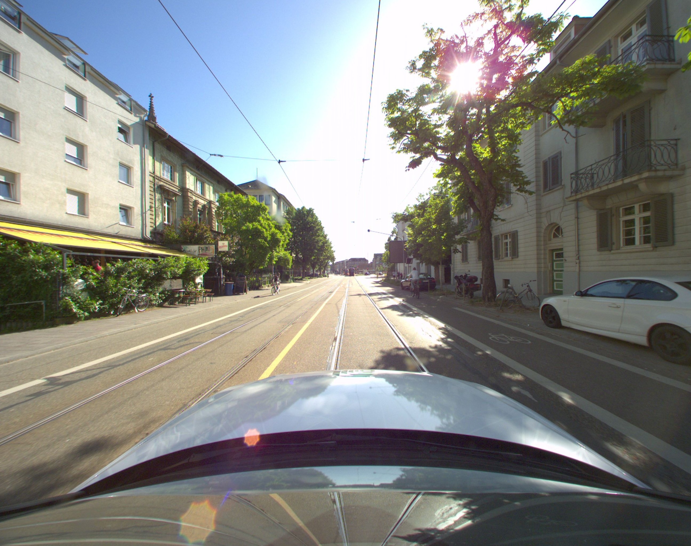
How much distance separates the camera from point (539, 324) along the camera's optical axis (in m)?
7.14

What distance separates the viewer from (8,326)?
8629mm

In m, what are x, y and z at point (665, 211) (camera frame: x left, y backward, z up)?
(-10.21, -8.36, 1.92)

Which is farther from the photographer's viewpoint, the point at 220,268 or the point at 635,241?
the point at 220,268

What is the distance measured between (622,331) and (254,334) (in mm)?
7827

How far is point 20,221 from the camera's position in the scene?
11808mm

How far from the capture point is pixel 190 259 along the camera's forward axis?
1573 cm

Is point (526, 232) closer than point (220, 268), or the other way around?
point (526, 232)

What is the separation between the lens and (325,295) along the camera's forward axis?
17.2m

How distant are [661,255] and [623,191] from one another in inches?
106

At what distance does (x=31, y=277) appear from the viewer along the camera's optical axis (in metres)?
8.55

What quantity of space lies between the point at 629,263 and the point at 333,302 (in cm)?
1180

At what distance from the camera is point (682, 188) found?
26.4 ft

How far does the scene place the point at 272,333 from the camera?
22.0ft

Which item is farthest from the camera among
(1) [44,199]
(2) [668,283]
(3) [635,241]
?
(1) [44,199]

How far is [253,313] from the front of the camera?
1022 cm

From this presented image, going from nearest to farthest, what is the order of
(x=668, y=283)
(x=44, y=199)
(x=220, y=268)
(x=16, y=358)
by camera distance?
(x=668, y=283) → (x=16, y=358) → (x=44, y=199) → (x=220, y=268)

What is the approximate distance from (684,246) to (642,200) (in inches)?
86.0

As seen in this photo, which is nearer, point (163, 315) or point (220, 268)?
point (163, 315)

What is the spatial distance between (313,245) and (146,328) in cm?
4711

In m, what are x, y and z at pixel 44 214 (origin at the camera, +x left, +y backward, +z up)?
(15.66, -13.23, 2.89)

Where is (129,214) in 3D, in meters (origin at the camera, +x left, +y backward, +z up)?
(15.94, -18.68, 4.04)

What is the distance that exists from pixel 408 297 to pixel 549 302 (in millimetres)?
8441
